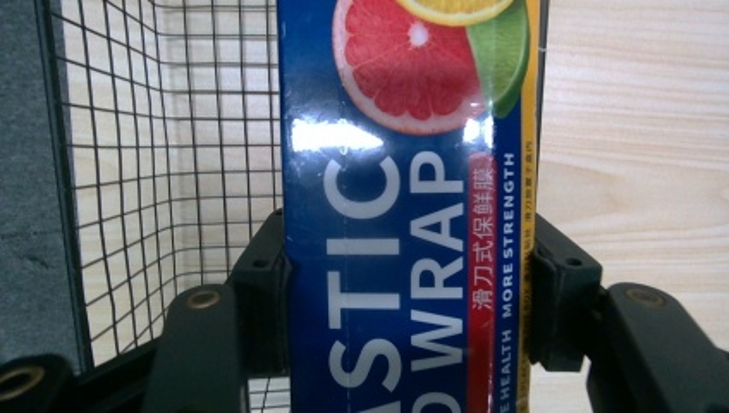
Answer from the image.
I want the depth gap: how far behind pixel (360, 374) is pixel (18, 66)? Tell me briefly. Just about 72.7 cm.
